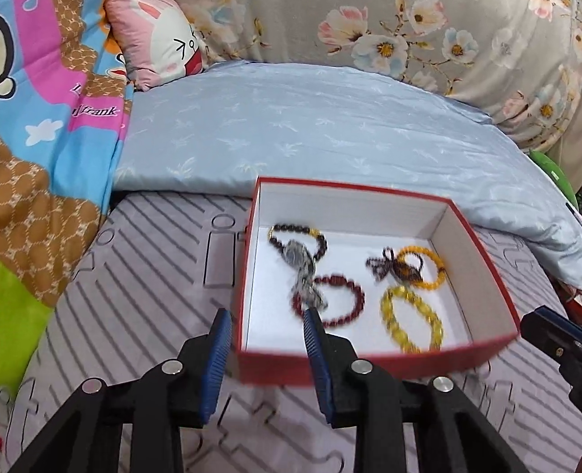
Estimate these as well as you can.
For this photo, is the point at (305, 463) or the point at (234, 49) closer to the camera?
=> the point at (305, 463)
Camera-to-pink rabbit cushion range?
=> 575mm
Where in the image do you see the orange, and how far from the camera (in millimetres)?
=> orange not visible
